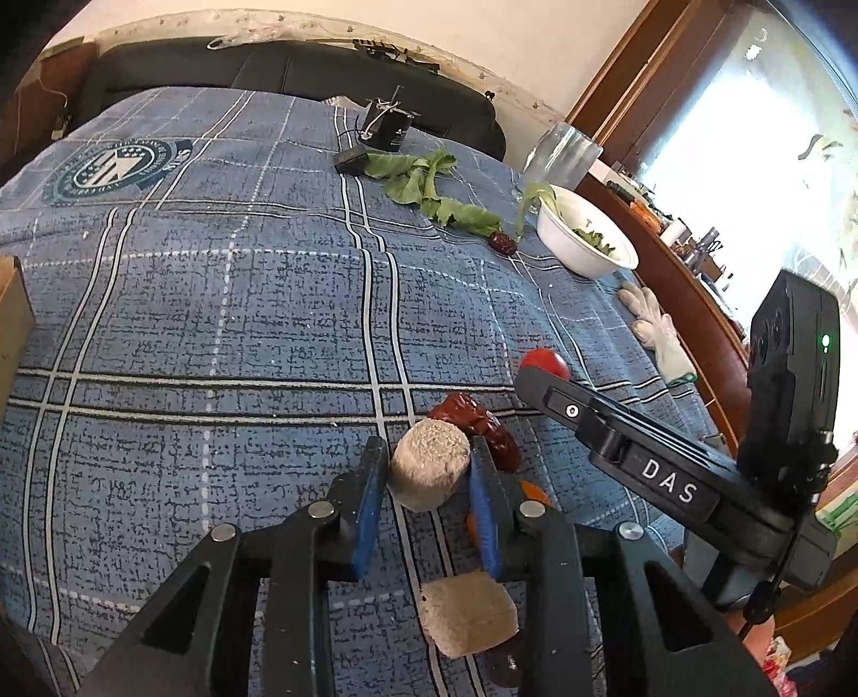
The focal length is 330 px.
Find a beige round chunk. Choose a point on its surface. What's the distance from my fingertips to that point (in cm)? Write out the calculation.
Where the fingertips would meet: at (426, 446), depth ~ 13.1 cm
Beige round chunk: at (430, 458), depth ~ 10.4 cm
Ahead = object depth - fingertip depth = 10.4 - 13.1 = -2.7 cm
Right of the fingertips ~ 0.1 cm
Down from the fingertips ~ -0.3 cm
Total distance = sqrt(ahead**2 + right**2 + down**2) = sqrt((-2.7)**2 + 0.1**2 + (-0.3)**2) = 2.7 cm
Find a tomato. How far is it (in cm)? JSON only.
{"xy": [546, 359], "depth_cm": 17.0}
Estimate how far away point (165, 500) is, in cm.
7.8
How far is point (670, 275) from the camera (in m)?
0.606
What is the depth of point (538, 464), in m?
0.159
